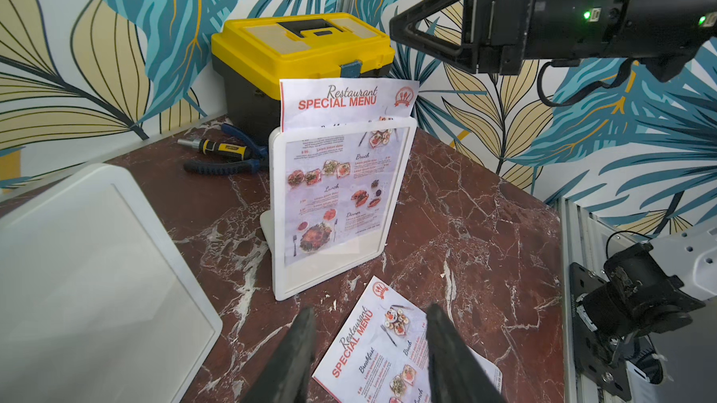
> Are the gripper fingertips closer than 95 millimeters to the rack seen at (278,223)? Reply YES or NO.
NO
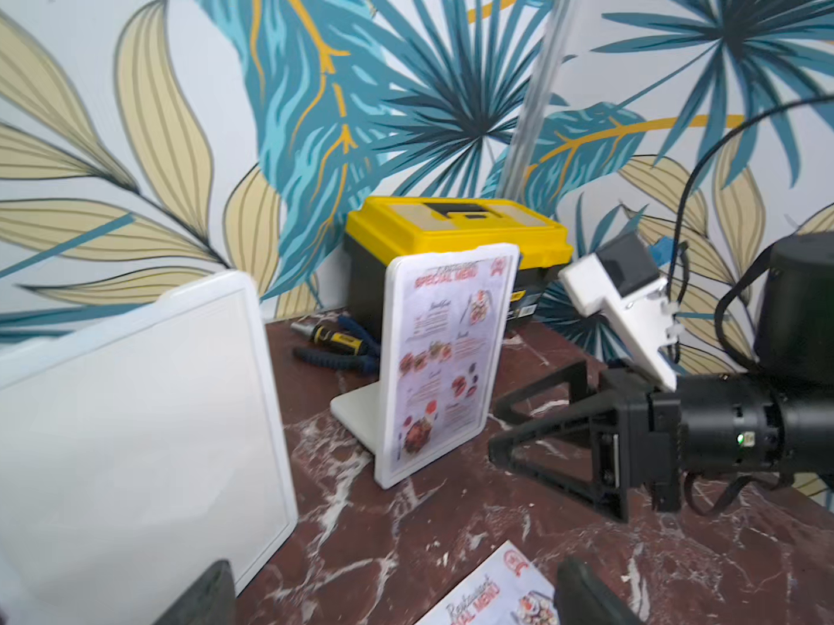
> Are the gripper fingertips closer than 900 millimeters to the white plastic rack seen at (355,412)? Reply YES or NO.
YES
